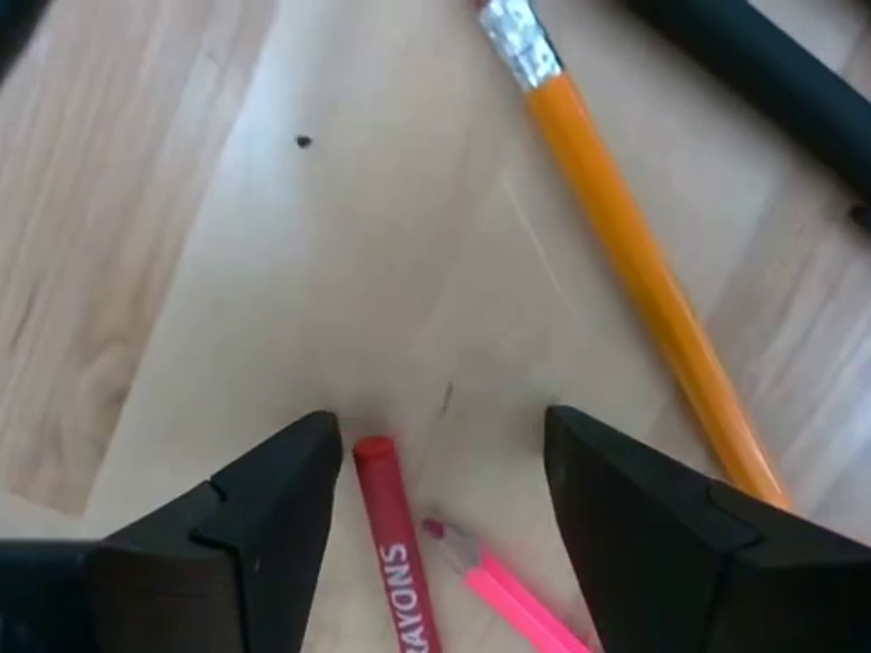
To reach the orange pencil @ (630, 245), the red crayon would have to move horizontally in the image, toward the right.
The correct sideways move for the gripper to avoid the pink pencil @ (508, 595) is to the left.
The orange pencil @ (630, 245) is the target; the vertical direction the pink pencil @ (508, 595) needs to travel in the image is up.
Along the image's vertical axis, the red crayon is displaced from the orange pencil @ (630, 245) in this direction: down.
